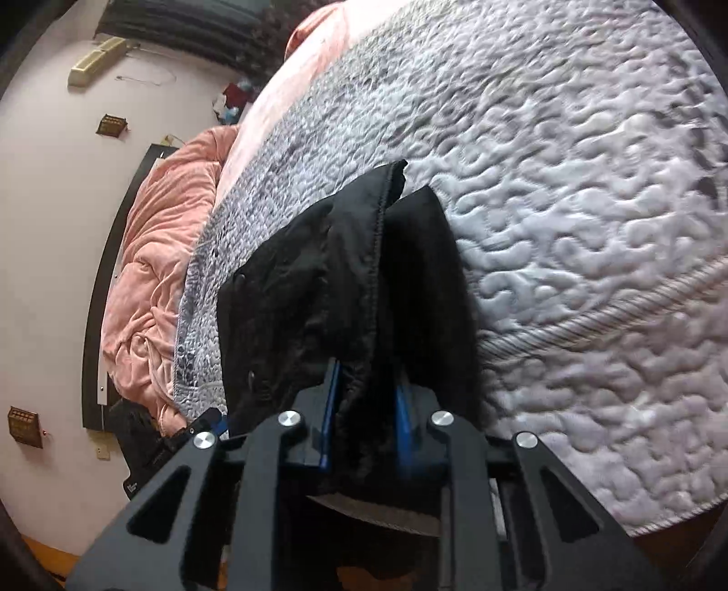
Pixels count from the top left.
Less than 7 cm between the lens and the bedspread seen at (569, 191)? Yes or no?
no
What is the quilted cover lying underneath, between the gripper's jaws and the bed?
a piece of black fabric
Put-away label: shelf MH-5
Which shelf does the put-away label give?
shelf MH-5
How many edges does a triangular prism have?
nine edges
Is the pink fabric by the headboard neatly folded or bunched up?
It is bunched up and rumpled.
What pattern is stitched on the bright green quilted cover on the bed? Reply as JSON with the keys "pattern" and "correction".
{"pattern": "wavy, winding lines", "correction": "The quilted cover is silvery grey, not bright green."}
